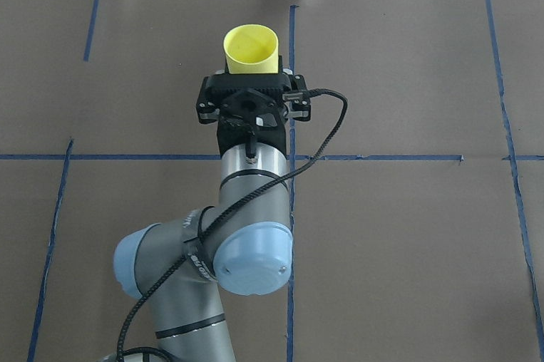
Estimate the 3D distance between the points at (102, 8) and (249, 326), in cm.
71.0
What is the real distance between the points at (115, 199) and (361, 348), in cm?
48.5
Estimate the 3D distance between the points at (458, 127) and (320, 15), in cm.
36.3
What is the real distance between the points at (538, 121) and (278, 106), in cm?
63.0
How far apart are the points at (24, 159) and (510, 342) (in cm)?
88.4
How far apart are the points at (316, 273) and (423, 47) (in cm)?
50.7
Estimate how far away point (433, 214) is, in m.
0.862
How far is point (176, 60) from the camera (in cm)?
97.2
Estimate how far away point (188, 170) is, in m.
0.889
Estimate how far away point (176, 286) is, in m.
0.510
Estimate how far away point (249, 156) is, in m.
0.521
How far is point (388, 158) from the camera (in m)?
0.897
